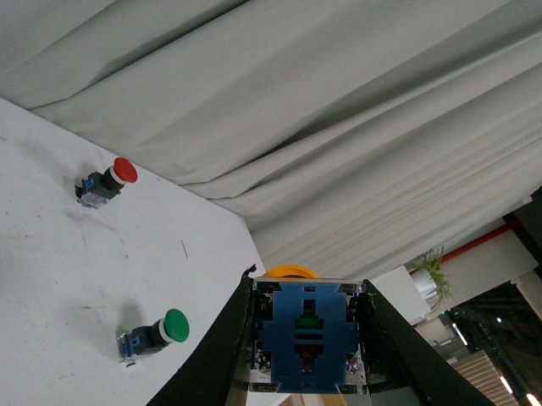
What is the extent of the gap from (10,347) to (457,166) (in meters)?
1.122

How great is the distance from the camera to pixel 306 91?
0.591 m

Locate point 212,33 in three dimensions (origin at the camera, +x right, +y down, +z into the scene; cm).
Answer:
(-7.3, -21.6, 41.6)

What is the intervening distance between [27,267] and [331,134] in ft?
1.881

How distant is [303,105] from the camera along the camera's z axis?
61.9 cm

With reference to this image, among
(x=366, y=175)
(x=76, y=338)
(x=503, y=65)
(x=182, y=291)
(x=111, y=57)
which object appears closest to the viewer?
(x=76, y=338)

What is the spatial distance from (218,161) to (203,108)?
0.149 metres

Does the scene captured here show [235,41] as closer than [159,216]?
Yes

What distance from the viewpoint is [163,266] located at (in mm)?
536

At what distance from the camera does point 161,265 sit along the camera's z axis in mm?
535

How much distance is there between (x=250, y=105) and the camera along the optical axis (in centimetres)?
57.4

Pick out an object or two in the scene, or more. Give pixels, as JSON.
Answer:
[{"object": "yellow cap", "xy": [288, 271]}]

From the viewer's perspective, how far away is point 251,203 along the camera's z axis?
870 mm

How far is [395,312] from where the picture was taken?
3.23 inches

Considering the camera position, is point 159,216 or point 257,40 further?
point 159,216

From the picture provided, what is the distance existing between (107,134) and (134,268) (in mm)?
216

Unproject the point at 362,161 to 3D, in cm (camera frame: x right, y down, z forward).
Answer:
(24.5, -12.5, 90.2)

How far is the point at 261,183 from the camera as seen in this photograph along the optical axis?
2.730 feet
